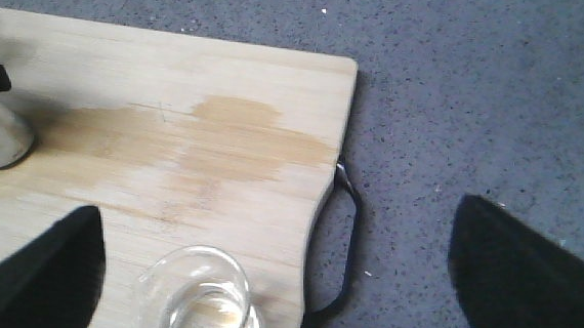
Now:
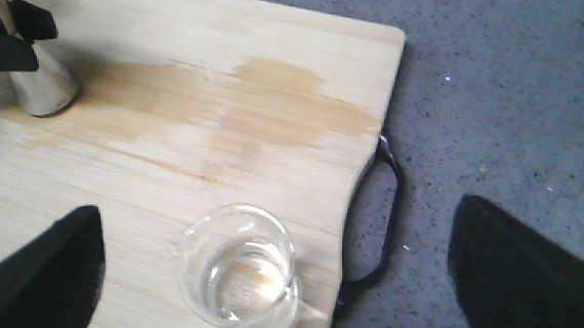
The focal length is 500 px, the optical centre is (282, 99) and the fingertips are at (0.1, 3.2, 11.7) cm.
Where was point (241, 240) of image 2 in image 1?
[200, 281]
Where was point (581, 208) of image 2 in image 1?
[532, 221]
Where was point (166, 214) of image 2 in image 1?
[124, 260]
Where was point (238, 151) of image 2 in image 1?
[197, 190]
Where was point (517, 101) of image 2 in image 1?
[467, 122]
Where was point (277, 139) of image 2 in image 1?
[236, 175]
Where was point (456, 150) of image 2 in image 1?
[411, 172]
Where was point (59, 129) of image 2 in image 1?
[16, 181]
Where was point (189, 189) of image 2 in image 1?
[148, 232]
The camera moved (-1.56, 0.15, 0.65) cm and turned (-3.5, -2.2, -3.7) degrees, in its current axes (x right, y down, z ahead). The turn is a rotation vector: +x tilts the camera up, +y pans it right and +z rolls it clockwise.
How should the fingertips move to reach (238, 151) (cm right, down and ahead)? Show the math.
In image 1: (197, 190)
Lens distortion: small
Without the rotation = (197, 190) rotated by (3.5, 2.2, 3.7) degrees = (213, 153)
Disparity in x = 213 - 238 = -25 px
Pixels from centre = 213 - 282 = -69 px
Depth = (focal length * move right - pixels from centre * move ahead) / disparity = (500 * (-1.56) - (-69) * 0.65) / (-25) = (-780 - (-44.85)) / (-25) = -735.15 / (-25) = 29.4 cm
Right of the camera = (x - centre x) * depth / focal length = (238 - 282) * 29.4 / 500 = -2.6 cm
Down from the camera = (y - centre y) * depth / focal length = (151 - 99) * 29.4 / 500 = 3.1 cm
From the fingertips = (right, down, depth) - fingertips = (-2.6, 3.1, 29.4) - (0.1, 3.2, 11.7) = (-2.7, -0.1, 17.7) cm
Would closing now pinch that exact spot? no
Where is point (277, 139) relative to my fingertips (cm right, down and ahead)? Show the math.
In image 1: (236, 175)
Lens distortion: small
Without the rotation = (236, 175) rotated by (3.5, 2.2, 3.7) degrees = (252, 141)
Disparity in x = 252 - 277 = -25 px
Pixels from centre = 252 - 282 = -30 px
Depth = (focal length * move right - pixels from centre * move ahead) / disparity = (500 * (-1.56) - (-30) * 0.65) / (-25) = (-780 - (-19.5)) / (-25) = -760.5 / (-25) = 30.4 cm
Right of the camera = (x - centre x) * depth / focal length = (277 - 282) * 30.4 / 500 = -0.3 cm
Down from the camera = (y - centre y) * depth / focal length = (139 - 99) * 30.4 / 500 = 2.4 cm
From the fingertips = (right, down, depth) - fingertips = (-0.3, 2.4, 30.4) - (0.1, 3.2, 11.7) = (-0.4, -0.8, 18.7) cm
Would closing now pinch that exact spot? no
